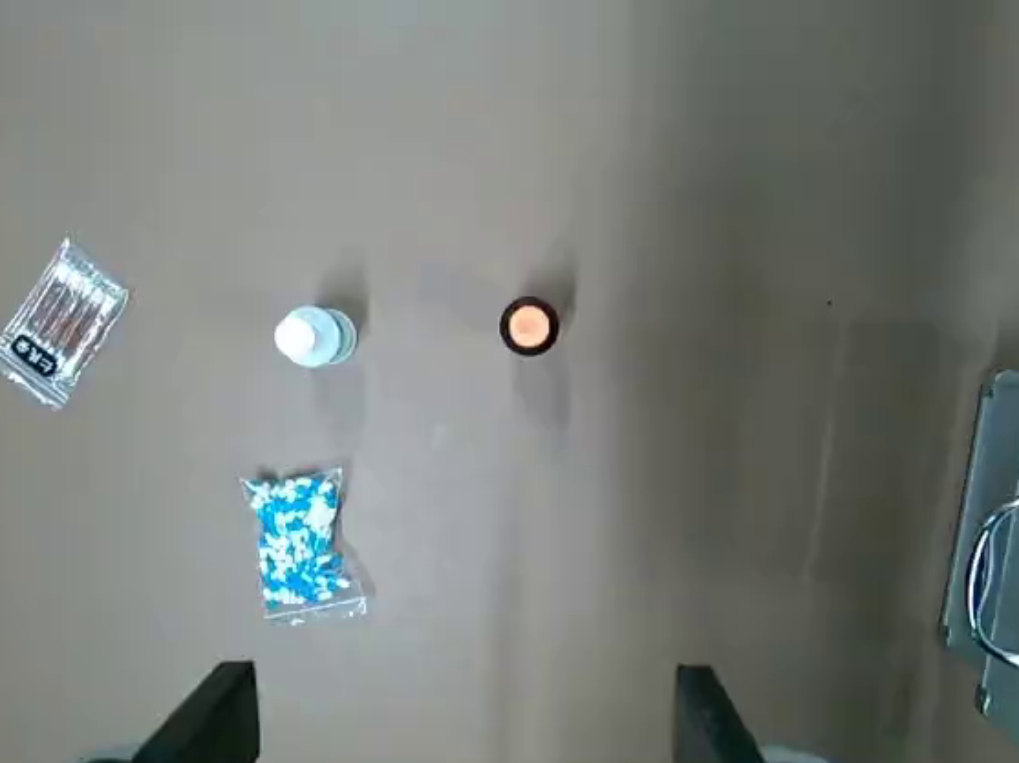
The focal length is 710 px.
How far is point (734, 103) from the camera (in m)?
0.569
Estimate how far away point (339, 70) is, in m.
0.571
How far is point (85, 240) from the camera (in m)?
0.596
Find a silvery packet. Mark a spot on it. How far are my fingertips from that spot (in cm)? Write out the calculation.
Where the fingertips would meet: pixel (470, 676), depth ≈ 15.6 cm
Silvery packet: pixel (59, 326), depth ≈ 60.8 cm
Ahead = object depth − fingertip depth = 60.8 − 15.6 = 45.2 cm
Right of the fingertips ≈ -37.9 cm
Down from the fingertips ≈ -15.4 cm
Distance = √(ahead² + right² + down²) = √(45.2² + (-37.9)² + (-15.4)²) = 61.0 cm
